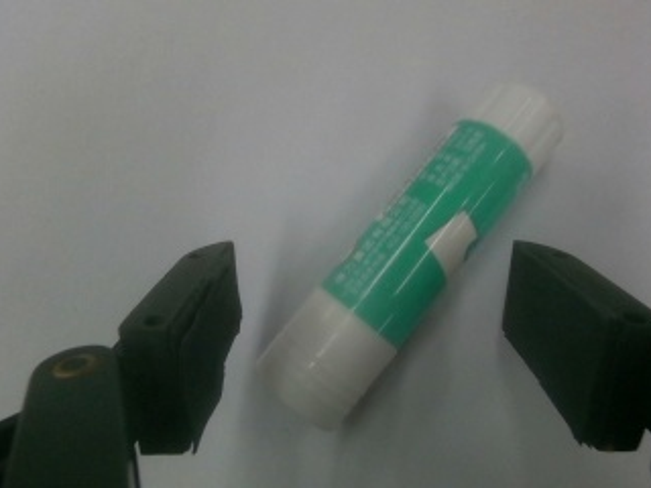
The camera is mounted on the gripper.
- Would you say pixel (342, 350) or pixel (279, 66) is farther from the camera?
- pixel (279, 66)
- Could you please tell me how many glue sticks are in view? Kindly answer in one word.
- One
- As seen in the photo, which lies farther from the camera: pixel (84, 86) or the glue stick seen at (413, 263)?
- pixel (84, 86)
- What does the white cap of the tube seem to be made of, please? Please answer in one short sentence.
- It seems to be made of plastic.
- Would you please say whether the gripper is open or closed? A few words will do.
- It is open.
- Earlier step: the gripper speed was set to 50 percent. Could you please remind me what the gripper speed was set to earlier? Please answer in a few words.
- 50 percent
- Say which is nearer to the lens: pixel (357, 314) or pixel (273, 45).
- pixel (357, 314)
